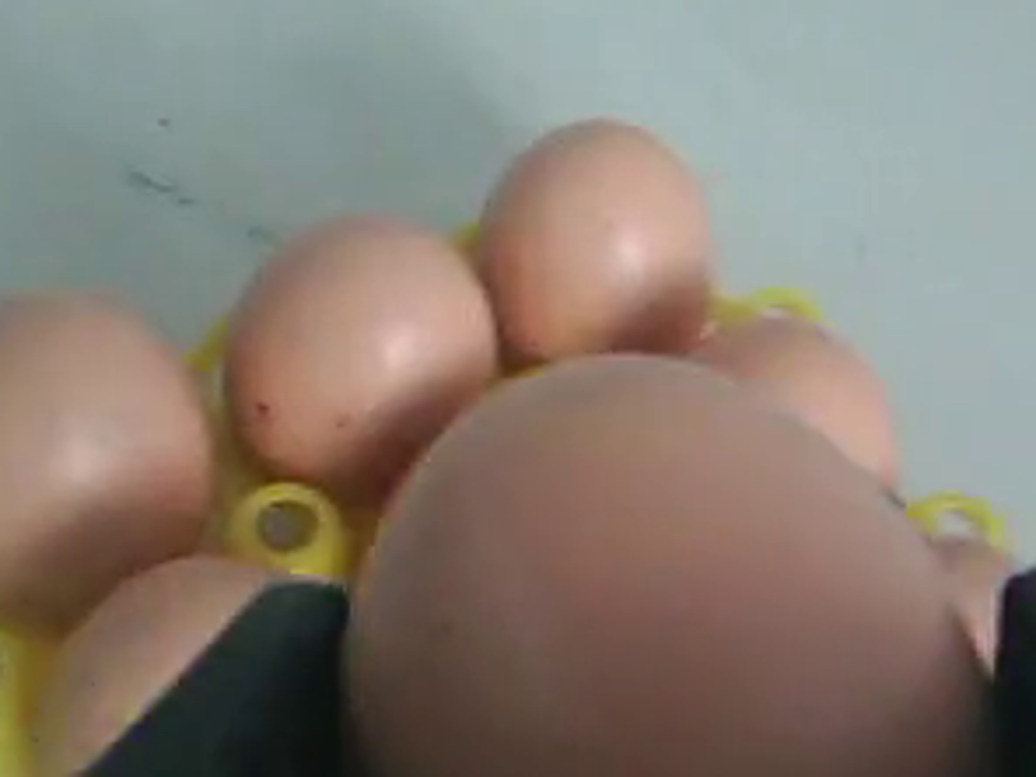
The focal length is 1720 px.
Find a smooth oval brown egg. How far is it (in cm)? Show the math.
Location: (362, 337)
Edges: (252, 450), (453, 250)
Apparent span = sqrt((453 - 252)^2 + (450 - 250)^2) = 284 px
True span ≈ 4.2 cm
Distance from the camera = focal length * true span / apparent span = 1720 * 4.2 / 284 = 25.4 cm
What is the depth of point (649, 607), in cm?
10.0
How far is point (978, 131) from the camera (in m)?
0.408
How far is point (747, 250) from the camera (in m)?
0.371
